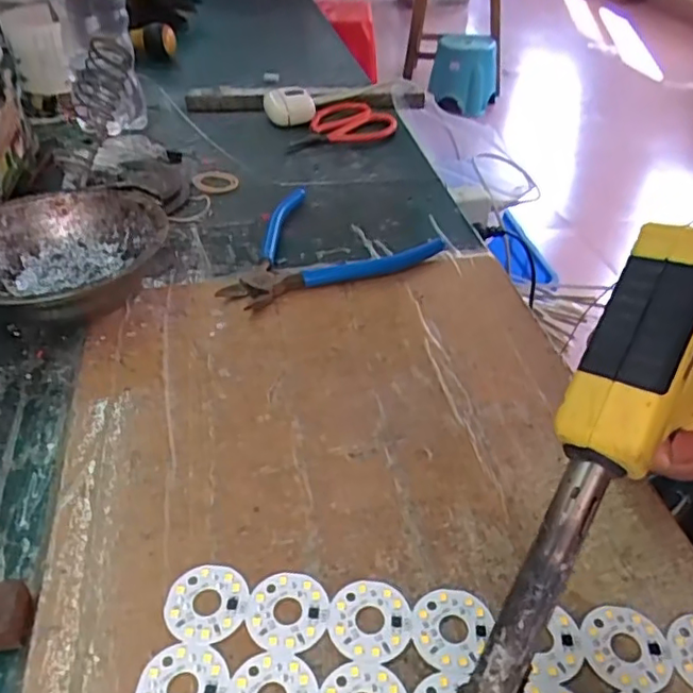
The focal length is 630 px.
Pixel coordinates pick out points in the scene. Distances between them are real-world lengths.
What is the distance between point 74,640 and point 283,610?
0.075 metres

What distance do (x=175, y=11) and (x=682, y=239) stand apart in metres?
0.982

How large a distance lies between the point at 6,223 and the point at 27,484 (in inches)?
7.75

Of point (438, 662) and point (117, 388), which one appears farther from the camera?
point (117, 388)

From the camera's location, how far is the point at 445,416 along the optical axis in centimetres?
31.9

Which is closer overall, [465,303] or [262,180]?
[465,303]

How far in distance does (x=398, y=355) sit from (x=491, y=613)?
152 millimetres

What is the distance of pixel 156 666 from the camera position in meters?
0.221

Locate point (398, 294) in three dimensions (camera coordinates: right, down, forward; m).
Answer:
(0.032, -0.032, 0.398)

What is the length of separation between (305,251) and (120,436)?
0.192 m

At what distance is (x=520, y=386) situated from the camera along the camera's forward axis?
1.096ft

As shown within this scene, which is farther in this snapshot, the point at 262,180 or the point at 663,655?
the point at 262,180

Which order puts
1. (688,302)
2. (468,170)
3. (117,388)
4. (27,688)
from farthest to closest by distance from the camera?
(468,170), (117,388), (27,688), (688,302)

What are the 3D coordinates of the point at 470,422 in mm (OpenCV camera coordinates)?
(61, 38, 314)

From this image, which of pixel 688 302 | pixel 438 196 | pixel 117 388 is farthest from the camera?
pixel 438 196

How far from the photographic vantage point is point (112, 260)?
0.410m

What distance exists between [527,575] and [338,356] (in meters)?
0.186

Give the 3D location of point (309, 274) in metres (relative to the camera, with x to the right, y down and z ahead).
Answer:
(-0.023, -0.045, 0.396)

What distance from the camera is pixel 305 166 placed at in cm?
54.5

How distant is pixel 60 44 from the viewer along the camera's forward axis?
1.878 ft

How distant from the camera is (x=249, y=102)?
647 mm

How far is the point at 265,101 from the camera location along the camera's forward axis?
2.064 feet

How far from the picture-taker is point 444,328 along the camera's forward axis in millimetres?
372
